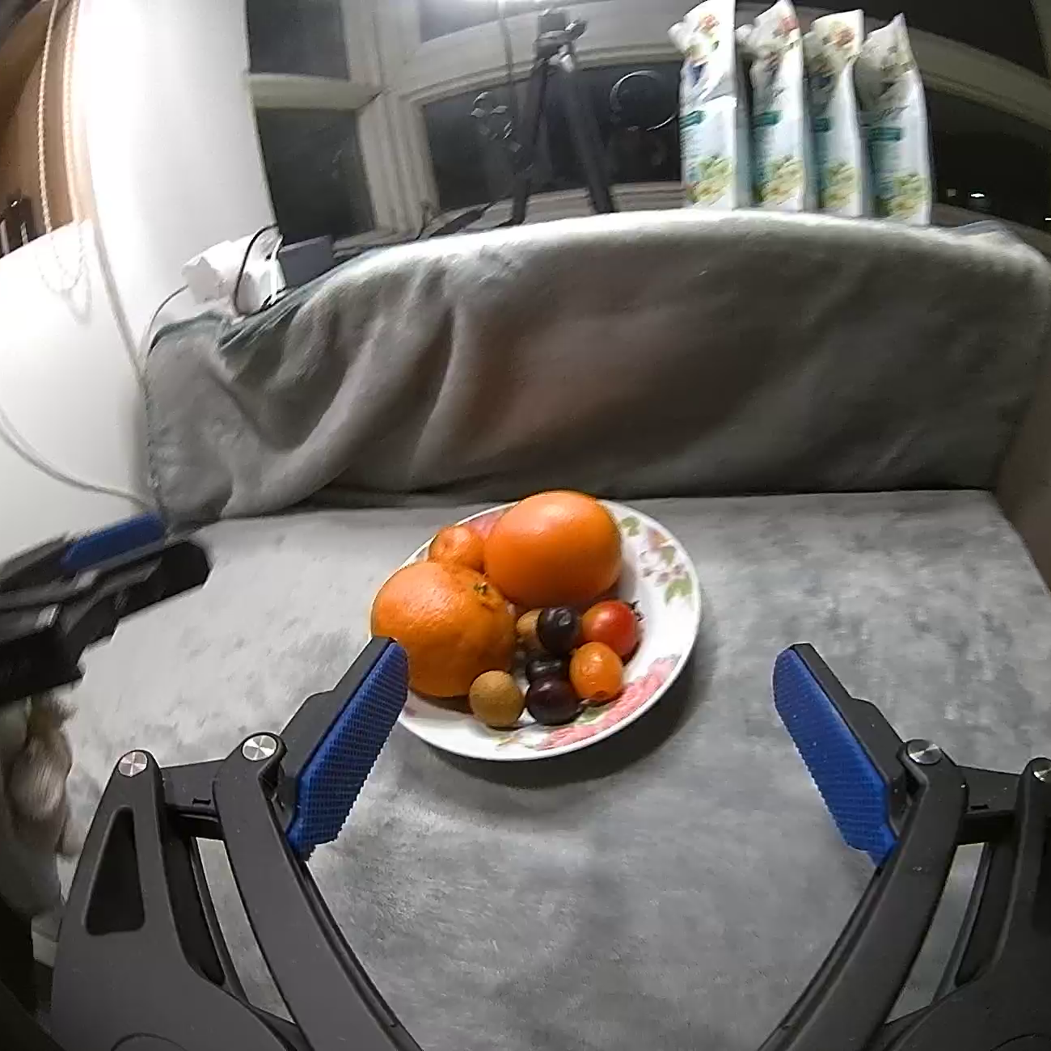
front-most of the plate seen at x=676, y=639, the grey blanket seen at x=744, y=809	The grey blanket.
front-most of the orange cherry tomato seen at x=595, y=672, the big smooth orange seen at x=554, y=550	The orange cherry tomato.
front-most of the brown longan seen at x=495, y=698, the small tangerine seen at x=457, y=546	The brown longan.
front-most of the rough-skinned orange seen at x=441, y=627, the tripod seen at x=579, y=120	The rough-skinned orange.
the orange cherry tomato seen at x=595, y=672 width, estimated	2.4 cm.
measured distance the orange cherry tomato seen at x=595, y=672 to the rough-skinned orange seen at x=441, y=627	7.1 cm.
